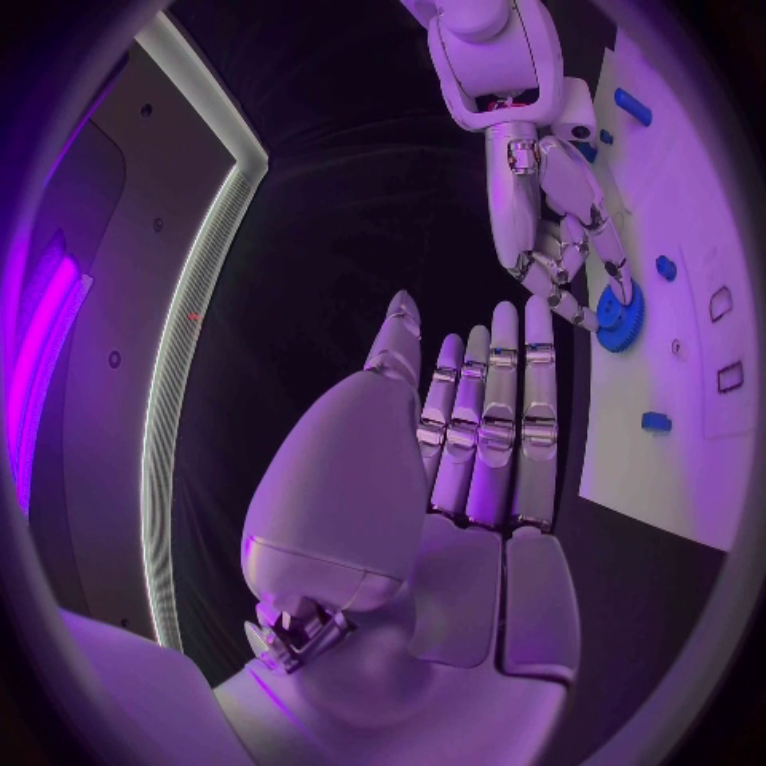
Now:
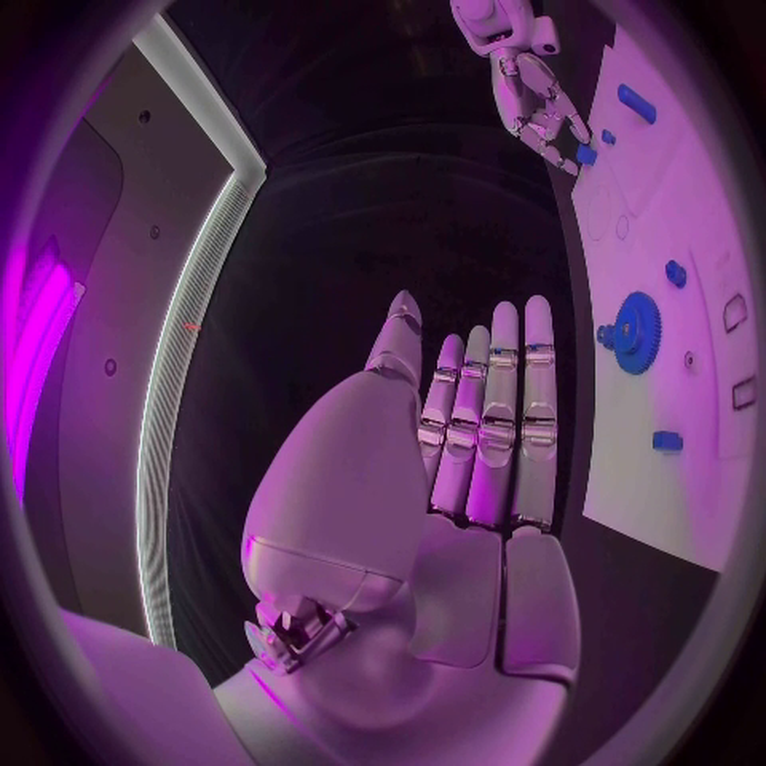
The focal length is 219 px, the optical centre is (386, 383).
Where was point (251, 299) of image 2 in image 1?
[255, 290]
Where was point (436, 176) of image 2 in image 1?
[438, 168]
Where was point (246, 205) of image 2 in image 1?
[249, 195]
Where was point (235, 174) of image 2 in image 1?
[237, 166]
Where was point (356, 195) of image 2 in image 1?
[359, 187]
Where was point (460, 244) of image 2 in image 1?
[462, 237]
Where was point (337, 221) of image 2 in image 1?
[340, 212]
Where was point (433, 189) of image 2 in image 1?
[435, 181]
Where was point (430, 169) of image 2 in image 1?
[432, 162]
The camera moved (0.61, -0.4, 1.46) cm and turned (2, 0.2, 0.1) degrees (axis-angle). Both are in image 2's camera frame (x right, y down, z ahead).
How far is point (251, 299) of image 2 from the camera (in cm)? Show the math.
Same point in image 1: (255, 290)
Lens distortion: too large to triangulate
Estimated depth ≈ 77.3 cm
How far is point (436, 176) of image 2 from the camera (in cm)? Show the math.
Same point in image 1: (438, 168)
Lens distortion: too large to triangulate
Estimated depth ≈ 63.9 cm
